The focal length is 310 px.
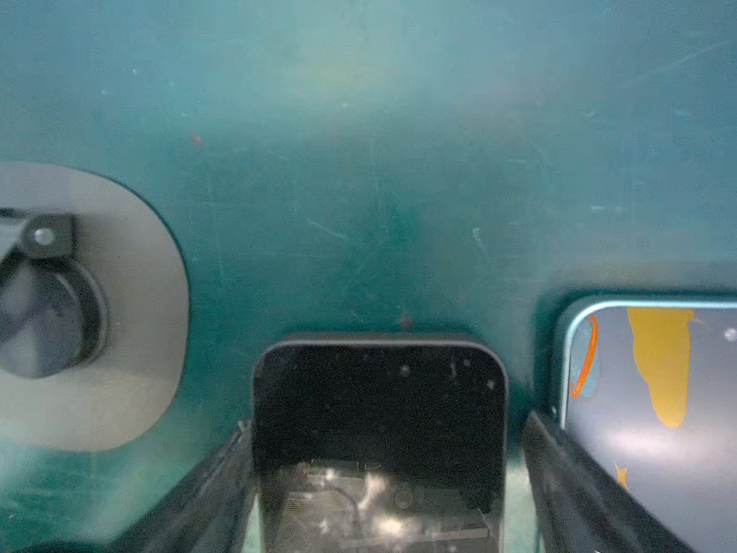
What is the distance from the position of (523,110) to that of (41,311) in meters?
0.145

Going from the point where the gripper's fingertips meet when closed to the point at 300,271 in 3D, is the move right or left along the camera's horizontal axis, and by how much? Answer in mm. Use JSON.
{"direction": "left", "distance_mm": 25}

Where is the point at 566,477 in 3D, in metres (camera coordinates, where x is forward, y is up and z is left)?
(0.075, -0.045, -0.048)

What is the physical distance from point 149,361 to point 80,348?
1.8 cm

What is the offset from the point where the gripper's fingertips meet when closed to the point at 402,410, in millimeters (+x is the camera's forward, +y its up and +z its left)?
(-9, 9, -5)

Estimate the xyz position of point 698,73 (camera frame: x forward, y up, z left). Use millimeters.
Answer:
(76, 52, -91)

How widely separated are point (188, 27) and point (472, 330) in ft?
0.377

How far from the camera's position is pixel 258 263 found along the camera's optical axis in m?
0.095

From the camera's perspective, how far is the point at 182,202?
9.4 cm

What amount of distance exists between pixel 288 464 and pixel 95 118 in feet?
0.354

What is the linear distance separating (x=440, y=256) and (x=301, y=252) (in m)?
0.041

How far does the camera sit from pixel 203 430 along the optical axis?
10.4 cm

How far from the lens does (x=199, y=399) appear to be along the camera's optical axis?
4.05 inches

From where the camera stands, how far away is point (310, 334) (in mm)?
94

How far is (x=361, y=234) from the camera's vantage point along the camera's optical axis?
91 mm

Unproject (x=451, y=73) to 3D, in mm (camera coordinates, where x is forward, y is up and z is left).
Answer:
(82, 53, -23)

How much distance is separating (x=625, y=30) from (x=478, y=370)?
96 mm

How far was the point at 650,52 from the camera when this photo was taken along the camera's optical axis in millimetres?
76

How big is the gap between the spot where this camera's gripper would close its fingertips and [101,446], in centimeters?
9.0

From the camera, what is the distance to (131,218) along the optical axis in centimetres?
9.5

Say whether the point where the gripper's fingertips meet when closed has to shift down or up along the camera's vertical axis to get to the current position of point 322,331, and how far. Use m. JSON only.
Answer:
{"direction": "up", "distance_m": 0.029}

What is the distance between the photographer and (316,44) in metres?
0.084
